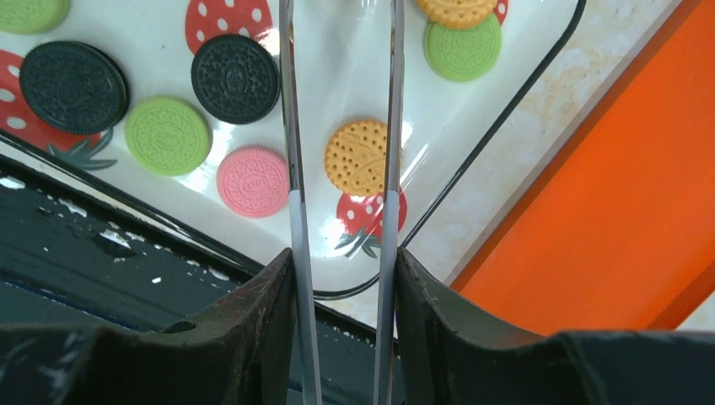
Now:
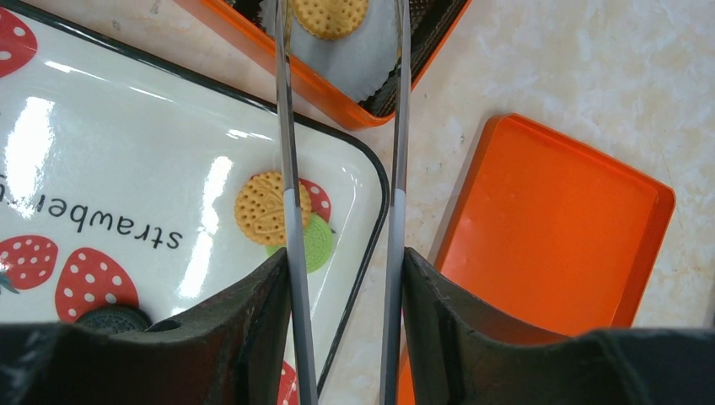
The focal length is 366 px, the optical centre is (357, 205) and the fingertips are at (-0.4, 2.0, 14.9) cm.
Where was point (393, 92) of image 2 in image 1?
out of view
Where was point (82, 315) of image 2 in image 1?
[209, 40]
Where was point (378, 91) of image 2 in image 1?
out of view
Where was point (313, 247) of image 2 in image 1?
[476, 53]
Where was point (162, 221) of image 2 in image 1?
out of view
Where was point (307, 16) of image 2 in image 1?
out of view
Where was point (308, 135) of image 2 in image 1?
out of view
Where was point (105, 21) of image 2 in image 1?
out of view
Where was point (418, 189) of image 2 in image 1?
[597, 33]
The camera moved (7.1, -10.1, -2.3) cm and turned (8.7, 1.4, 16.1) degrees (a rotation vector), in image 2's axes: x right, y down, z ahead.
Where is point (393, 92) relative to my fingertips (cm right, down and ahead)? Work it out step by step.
In image 1: out of view, so can't triangulate
Depth: about 22.3 cm
Right of the camera = (x - centre x) * depth / focal length = (393 - 357) * 22.3 / 366 = 2.2 cm
Down from the camera = (y - centre y) * depth / focal length = (92 - 205) * 22.3 / 366 = -6.9 cm
Offset = (right, down, depth) - fingertips = (2.2, -6.9, 22.3) - (-0.4, 2.0, 14.9) = (2.6, -8.9, 7.4) cm
Between the fingers? no
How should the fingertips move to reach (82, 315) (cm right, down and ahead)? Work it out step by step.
In image 1: (209, 40)
Lens distortion: small
Without the rotation = (209, 40) rotated by (-8.7, -1.4, -16.1) degrees = (174, 147)
Shift in y = 147 - 315 = -168 px
Pixels from centre = 147 - 205 = -58 px
Depth = (focal length * move down - pixels from centre * move ahead) / shift = (366 * (-10.1) - (-58) * (-2.3)) / (-168) = (-3696.6 - 133.4) / (-168) = -3830 / (-168) = 22.8 cm
Right of the camera: about -17.5 cm
Down from the camera: about 7.0 cm
Offset = (right, down, depth) - fingertips = (-17.5, 7.0, 22.8) - (-0.4, 2.0, 14.9) = (-17.1, 5.0, 7.9) cm
Between the fingers? no
